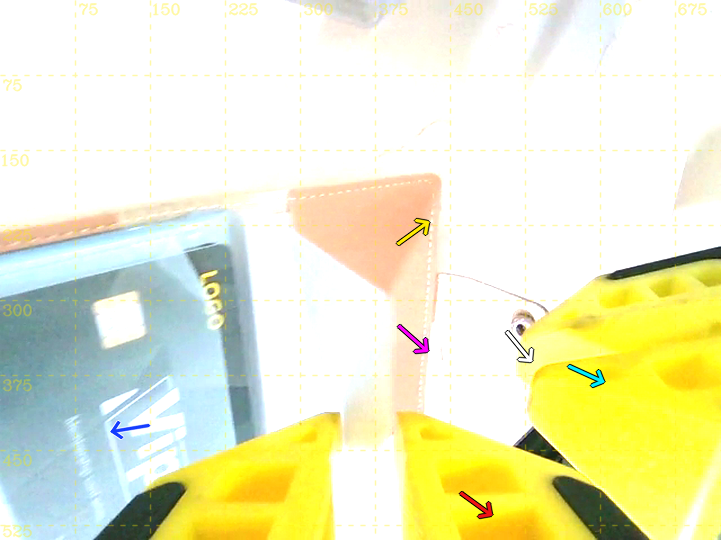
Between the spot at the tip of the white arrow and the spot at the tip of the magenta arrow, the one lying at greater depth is the spot at the tip of the magenta arrow.
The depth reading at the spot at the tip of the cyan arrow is 8.9 centimetres.
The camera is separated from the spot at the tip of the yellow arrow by 17.6 centimetres.
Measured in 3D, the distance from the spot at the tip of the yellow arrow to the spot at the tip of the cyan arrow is 10.0 centimetres.
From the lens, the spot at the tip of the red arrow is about 5.8 centimetres away.
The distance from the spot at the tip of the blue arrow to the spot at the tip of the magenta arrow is 13.6 centimetres.
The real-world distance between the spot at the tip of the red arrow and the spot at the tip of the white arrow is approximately 6.5 centimetres.
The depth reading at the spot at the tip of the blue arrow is 9.8 centimetres.
